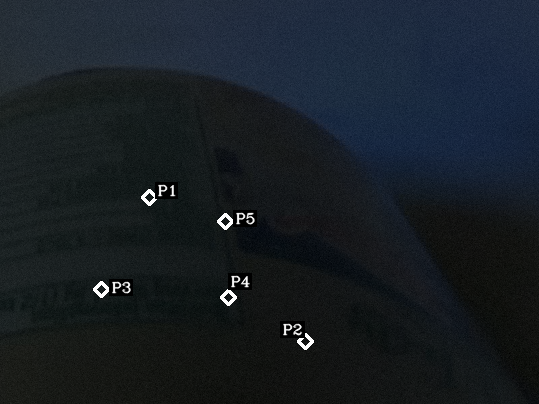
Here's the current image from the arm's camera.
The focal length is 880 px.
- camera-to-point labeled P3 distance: 64mm
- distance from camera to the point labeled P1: 74mm
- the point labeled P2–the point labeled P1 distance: 19mm
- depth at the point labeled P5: 73mm
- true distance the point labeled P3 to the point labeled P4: 9mm
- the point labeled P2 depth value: 63mm
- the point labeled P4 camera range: 65mm
